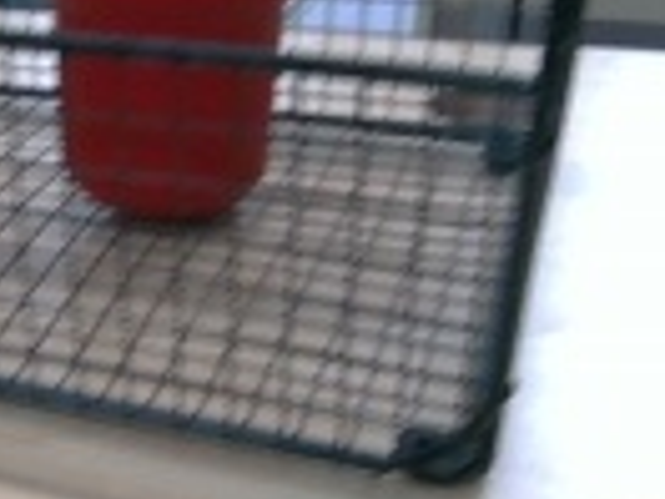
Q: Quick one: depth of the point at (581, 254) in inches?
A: 14.6 inches
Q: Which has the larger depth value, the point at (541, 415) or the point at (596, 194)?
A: the point at (596, 194)
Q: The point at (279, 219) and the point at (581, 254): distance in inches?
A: 3.8 inches
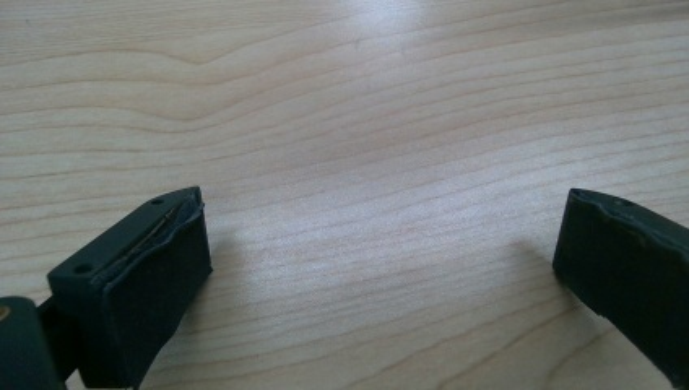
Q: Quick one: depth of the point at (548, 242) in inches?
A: 4.0 inches
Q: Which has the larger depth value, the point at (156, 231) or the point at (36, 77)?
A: the point at (36, 77)
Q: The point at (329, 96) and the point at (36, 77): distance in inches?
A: 4.2 inches
